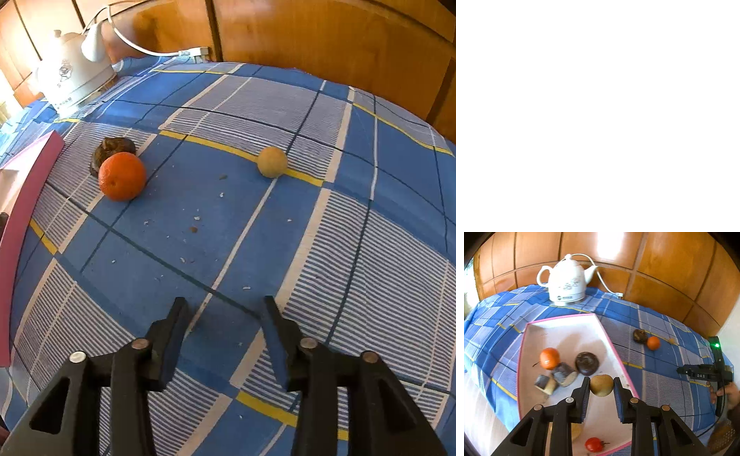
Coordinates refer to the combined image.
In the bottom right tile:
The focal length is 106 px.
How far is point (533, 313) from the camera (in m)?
0.293
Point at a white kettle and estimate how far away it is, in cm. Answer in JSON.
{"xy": [565, 281], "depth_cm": 28.1}
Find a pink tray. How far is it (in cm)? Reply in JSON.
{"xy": [612, 345], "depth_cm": 21.4}
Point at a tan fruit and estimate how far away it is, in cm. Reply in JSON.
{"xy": [601, 385], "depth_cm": 10.6}
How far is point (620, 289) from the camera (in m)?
0.455
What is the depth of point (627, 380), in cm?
17.4
